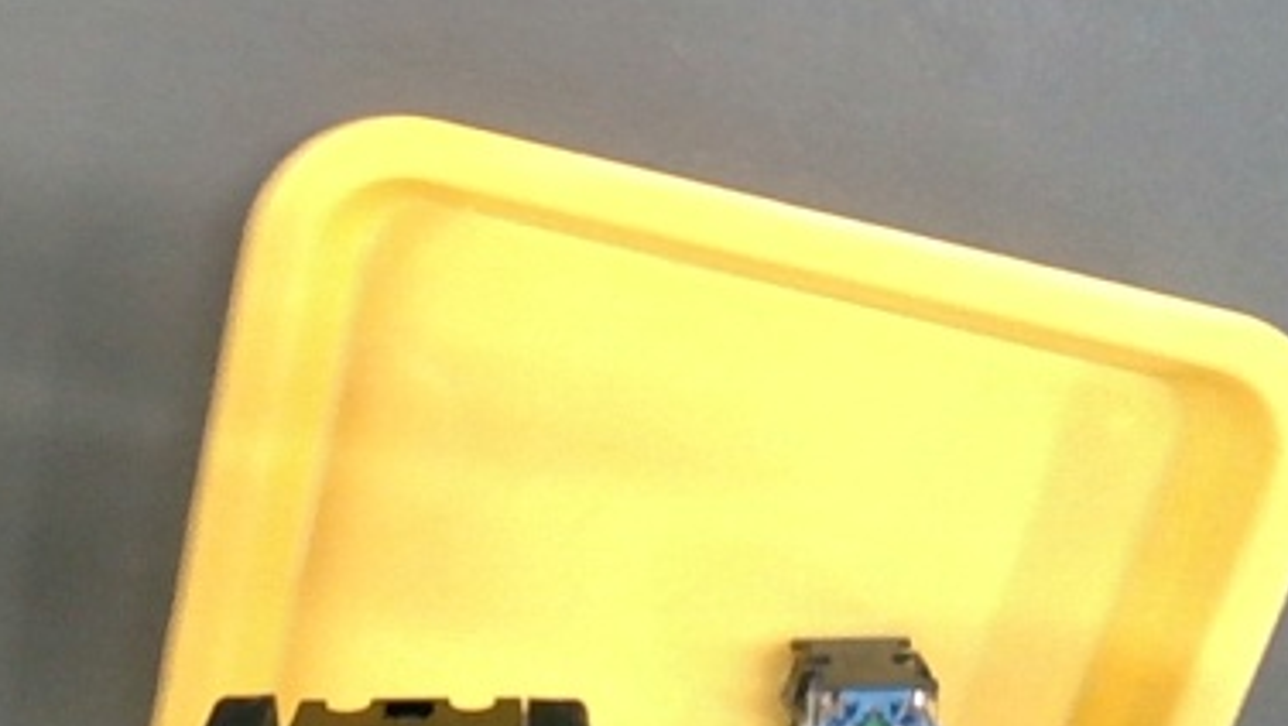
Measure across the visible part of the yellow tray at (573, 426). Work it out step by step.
Actual size ≈ 26.2 cm
Edge pixels: (208, 452), (1250, 670)
Size in pixels = √((1250 - 208)² + (670 - 452)²) = 1065 px
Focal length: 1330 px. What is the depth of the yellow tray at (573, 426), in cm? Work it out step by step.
Distance = focal length · actual size / size in pixels = 1330 · 26.2 / 1065 = 32.7 cm
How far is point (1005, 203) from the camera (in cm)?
33.0
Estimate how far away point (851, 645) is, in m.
0.352
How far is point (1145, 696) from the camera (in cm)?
34.0
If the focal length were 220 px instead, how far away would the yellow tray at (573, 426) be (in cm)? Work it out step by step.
Distance = focal length · actual size / size in pixels = 220 · 26.2 / 1065 = 5.4 cm
